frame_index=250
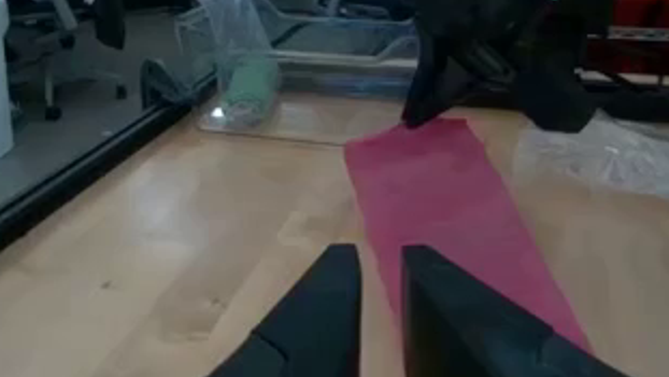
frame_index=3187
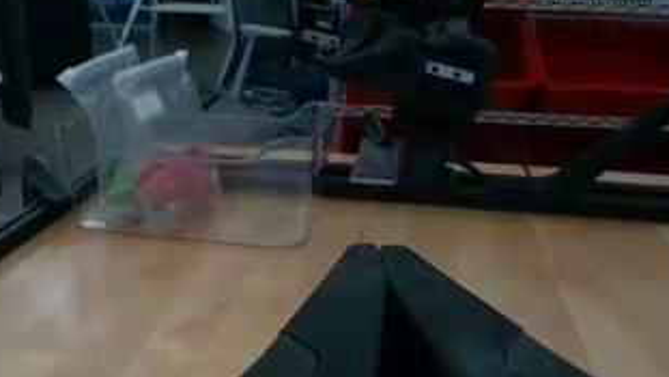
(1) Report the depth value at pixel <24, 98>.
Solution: Approx. 312.9 centimeters.
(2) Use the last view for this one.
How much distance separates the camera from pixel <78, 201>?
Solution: Approx. 67.9 centimeters.
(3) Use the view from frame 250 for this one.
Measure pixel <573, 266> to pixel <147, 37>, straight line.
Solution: Approx. 374.4 centimeters.
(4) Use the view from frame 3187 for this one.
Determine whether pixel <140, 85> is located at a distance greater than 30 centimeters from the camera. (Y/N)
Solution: Y.
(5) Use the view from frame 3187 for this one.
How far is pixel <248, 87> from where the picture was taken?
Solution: Approx. 332.6 centimeters.
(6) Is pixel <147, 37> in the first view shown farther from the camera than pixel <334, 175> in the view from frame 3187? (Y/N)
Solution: Y.
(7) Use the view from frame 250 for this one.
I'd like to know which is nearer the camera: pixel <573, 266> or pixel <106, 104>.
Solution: Pixel <573, 266>.
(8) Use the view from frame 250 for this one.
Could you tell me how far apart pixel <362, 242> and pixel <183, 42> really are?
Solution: Approx. 29.2 centimeters.
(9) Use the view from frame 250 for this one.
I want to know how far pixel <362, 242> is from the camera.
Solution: Approx. 47.6 centimeters.
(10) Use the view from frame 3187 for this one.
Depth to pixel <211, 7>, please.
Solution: Approx. 462.5 centimeters.
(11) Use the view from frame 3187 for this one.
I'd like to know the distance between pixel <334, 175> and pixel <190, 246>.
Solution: Approx. 21.8 centimeters.
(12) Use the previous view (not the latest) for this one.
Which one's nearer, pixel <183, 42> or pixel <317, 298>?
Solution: Pixel <317, 298>.
